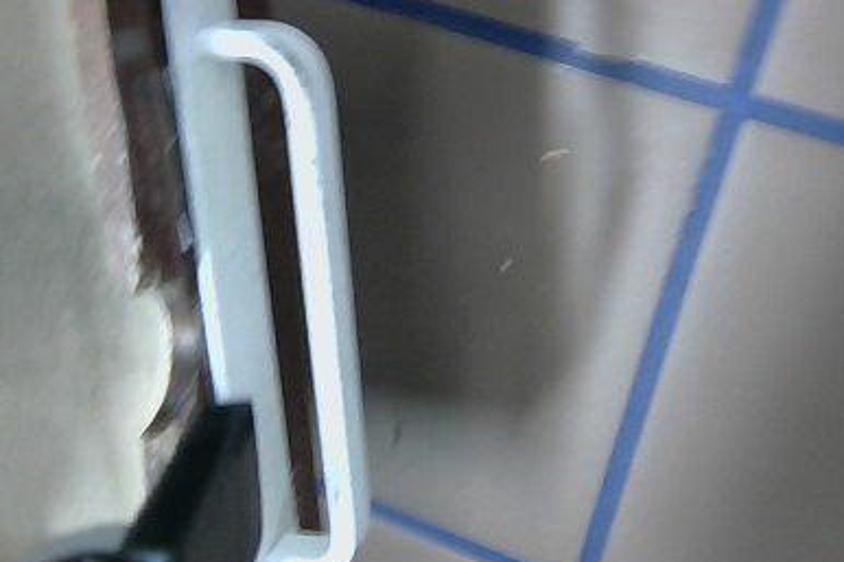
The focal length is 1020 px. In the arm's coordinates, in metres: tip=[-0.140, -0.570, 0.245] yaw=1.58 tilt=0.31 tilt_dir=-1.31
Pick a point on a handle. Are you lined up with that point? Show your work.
Handle: pixel (206, 42)
Spot straight below the gripper: (723, 104)
Error right in the picture: about -0.114 m
Error up in the picture: about 0.043 m
Picture right, in the arm's axes = (cos(yaw), sin(yaw)) = (cos(1.58), sin(1.58)) = (-0.009, 1.000)
Picture up, in the arm's axes = (-sin(yaw), cos(yaw)) = (-1.000, -0.009)
Move = error right * picture right + error up * picture up = -0.114 * (-0.009, 1.000) + 0.043 * (-1.000, -0.009) = (-0.042, -0.114) m
Target = tip + move = (-0.140, -0.570) + (-0.042, -0.114) = (-0.182, -0.684) m
Length of the move = sqrt((-0.042)^2 + (-0.114)^2) = 0.121 m
Lined up (within 0.02 m)? 0.121 >= 0.02, so no
